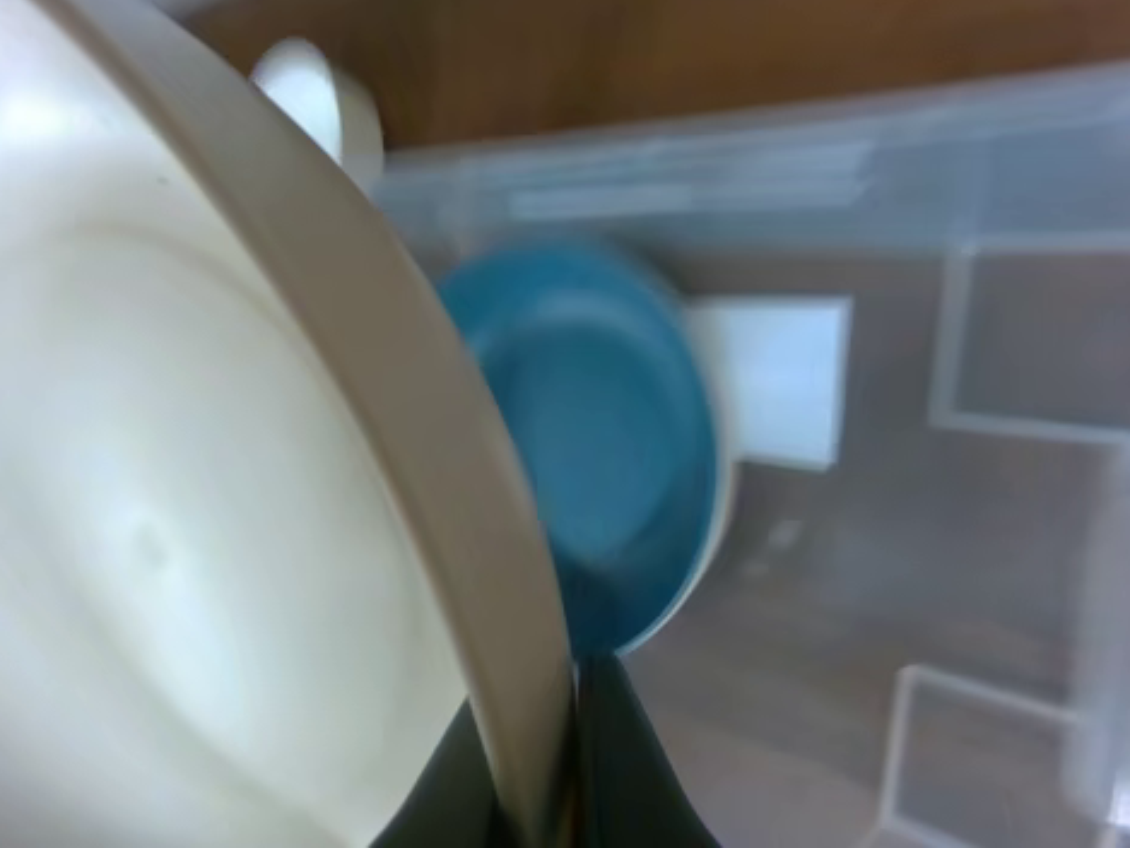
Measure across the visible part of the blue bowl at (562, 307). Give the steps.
Real size: about 17.6 cm
Edge pixels: (537, 244), (671, 605)
Size in pixels = sqrt((671 - 537)^2 + (605 - 244)^2) = 385 px
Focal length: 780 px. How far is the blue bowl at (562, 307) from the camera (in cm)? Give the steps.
Distance from the camera = focal length * real size / size in pixels = 780 * 17.6 / 385 = 35.7 cm
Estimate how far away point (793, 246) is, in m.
0.350
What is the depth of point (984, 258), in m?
0.302
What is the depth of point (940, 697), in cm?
31.7
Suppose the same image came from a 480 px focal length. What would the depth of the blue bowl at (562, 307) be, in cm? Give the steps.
Distance from the camera = focal length * real size / size in pixels = 480 * 17.6 / 385 = 21.9 cm
